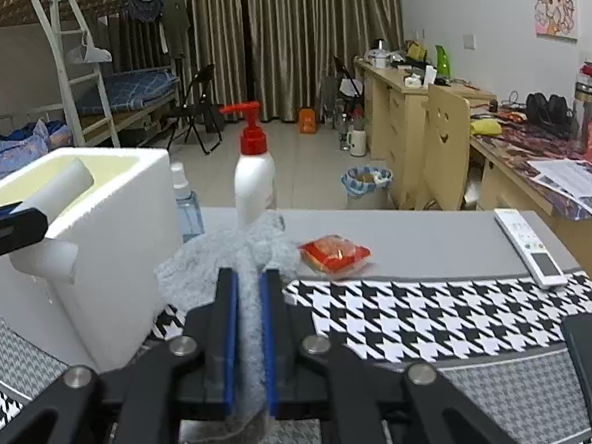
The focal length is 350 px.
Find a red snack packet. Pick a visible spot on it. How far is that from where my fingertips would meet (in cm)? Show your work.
Where the fingertips would meet: pixel (249, 284), depth ≈ 12.9 cm
Red snack packet: pixel (329, 254), depth ≈ 39.6 cm
Forward = object depth - fingertip depth = 39.6 - 12.9 = 26.7 cm
Right of the fingertips ≈ 9.7 cm
Down from the fingertips ≈ 4.0 cm
Distance = sqrt(forward^2 + right^2 + down^2) = sqrt(26.7^2 + 9.7^2 + 4.0^2) = 28.7 cm
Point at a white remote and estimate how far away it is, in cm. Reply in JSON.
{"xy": [516, 229], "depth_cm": 39.2}
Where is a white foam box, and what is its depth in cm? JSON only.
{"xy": [95, 320], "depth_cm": 24.7}
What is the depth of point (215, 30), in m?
3.554
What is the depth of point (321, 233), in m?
0.477
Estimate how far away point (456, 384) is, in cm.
23.0
